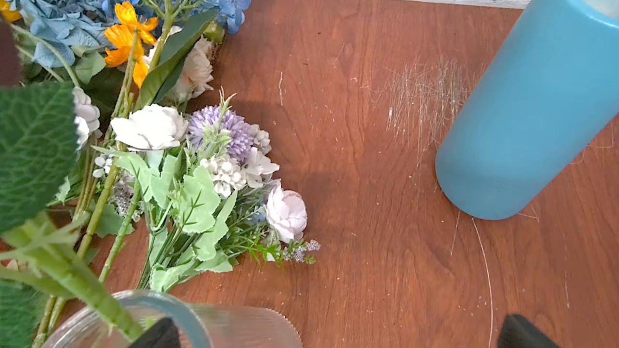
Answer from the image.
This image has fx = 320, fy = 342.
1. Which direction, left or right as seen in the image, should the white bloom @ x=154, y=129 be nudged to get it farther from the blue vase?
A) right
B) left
B)
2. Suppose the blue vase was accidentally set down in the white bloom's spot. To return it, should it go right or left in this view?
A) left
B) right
B)
